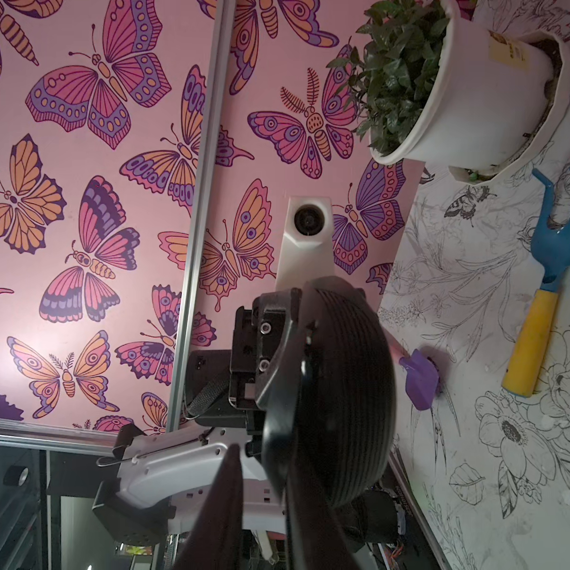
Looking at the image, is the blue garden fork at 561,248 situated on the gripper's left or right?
Right
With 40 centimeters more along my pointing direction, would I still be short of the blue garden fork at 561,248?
No
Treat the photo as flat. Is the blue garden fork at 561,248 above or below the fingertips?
Above
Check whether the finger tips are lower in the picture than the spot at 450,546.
No
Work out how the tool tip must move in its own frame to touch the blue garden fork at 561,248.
Right: 28.6 centimeters, then down: 2.5 centimeters, then forward: 22.9 centimeters
